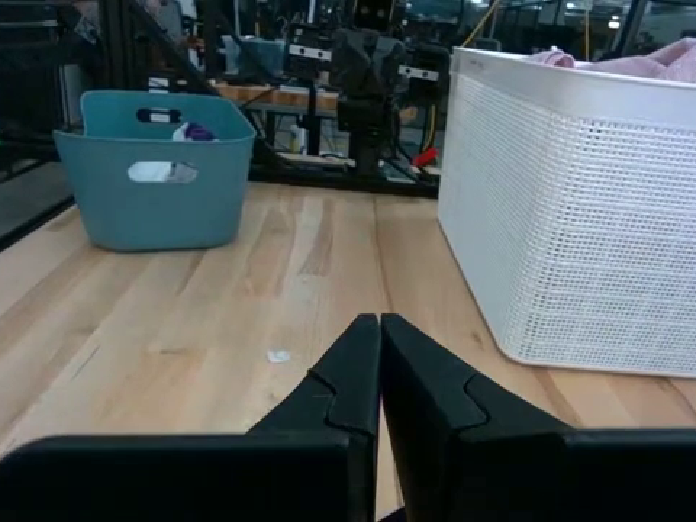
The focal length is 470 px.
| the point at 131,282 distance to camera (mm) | 424 |
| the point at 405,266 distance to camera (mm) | 507 |
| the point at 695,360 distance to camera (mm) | 366 |
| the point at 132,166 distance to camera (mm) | 425 |
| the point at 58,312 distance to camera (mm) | 371 |
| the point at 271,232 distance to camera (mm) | 551 |
